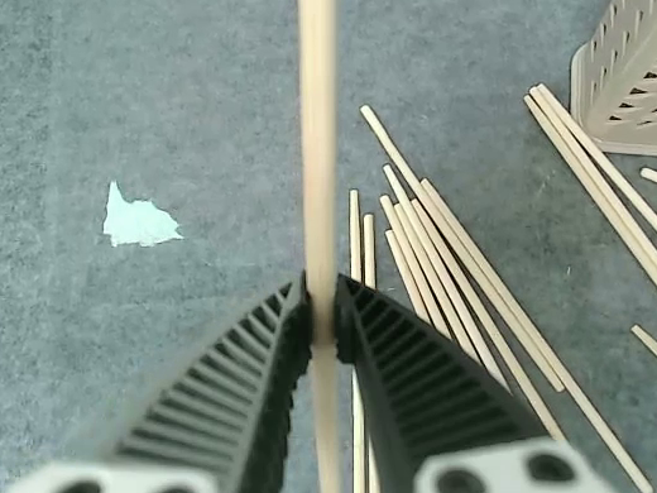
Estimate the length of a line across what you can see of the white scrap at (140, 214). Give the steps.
Actual span ≈ 4.0 cm
Endpoints: (105, 214), (169, 214)
Span in pixels = 169 − 105 = 64 px
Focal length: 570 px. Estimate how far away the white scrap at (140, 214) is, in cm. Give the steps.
Depth = focal length × actual span ÷ span in pixels = 570 × 4.0 ÷ 64 = 35.6 cm
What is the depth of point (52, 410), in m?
0.314
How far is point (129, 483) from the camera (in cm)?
7.2
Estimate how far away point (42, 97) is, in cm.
37.7
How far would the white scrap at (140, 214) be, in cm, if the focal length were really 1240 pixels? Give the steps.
Depth = focal length × actual span ÷ span in pixels = 1240 × 4.0 ÷ 64 = 77.5 cm
